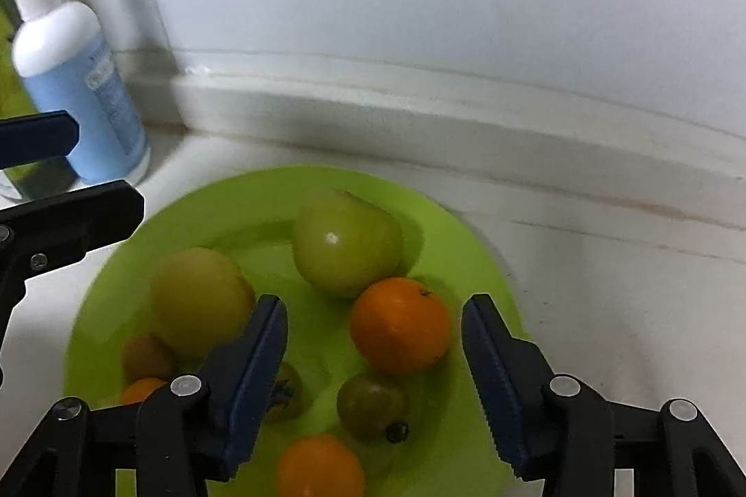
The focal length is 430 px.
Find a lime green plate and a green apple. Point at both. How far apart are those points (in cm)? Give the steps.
Lime green plate: at (458, 240), depth ≈ 20.4 cm
Green apple: at (346, 250), depth ≈ 17.5 cm
Gap in the image plane ≈ 5.3 cm
Depth gap = 20.4 - 17.5 = 2.9 cm
Distance = √(gap in the image plane² + depth gap²) = √(5.3² + 2.9²) = 6.0 cm
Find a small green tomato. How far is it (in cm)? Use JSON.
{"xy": [372, 405], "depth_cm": 14.5}
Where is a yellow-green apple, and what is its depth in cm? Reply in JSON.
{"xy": [200, 298], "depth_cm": 15.9}
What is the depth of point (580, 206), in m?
0.240
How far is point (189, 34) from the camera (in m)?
0.254
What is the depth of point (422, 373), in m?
0.173
